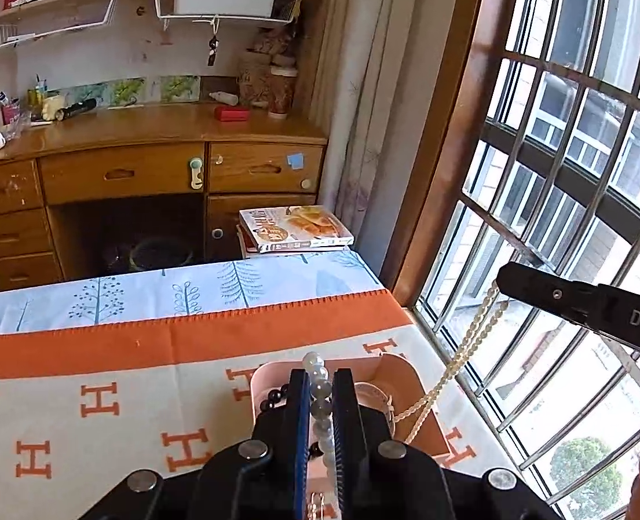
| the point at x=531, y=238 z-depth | 0.679 m. |
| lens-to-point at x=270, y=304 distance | 0.487 m. |
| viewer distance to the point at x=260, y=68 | 1.164 m. |
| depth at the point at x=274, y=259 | 0.579 m. |
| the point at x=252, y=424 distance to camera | 0.331 m. |
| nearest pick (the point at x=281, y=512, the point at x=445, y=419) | The point at x=281, y=512. |
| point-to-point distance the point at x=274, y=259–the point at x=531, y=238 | 0.547 m. |
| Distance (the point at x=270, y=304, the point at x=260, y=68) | 1.036 m. |
